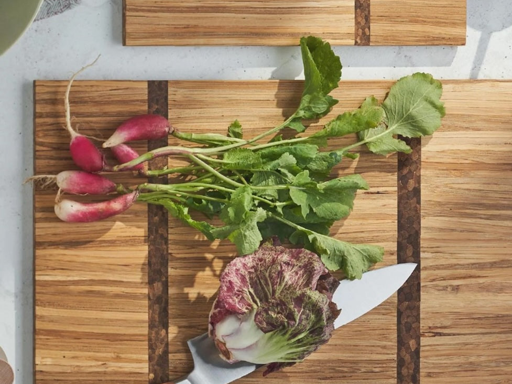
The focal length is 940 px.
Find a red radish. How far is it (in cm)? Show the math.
Position in the image: (80, 141)
Opposite edges: (71, 77), (89, 171)
Size in the image = √((89 − 71)² + (171 − 77)²) = 96 px
Physical size ≈ 8.3 cm
Distance = focal length × physical size ÷ size in the image = 940 × 8.3 ÷ 96 = 81.3 cm
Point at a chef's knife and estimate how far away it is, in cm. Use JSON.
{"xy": [220, 368], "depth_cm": 82.6}
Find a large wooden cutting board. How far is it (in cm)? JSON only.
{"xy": [370, 359], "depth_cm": 85.3}
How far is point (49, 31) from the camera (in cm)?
85.2
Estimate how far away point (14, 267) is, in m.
0.853
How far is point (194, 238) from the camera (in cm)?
84.5
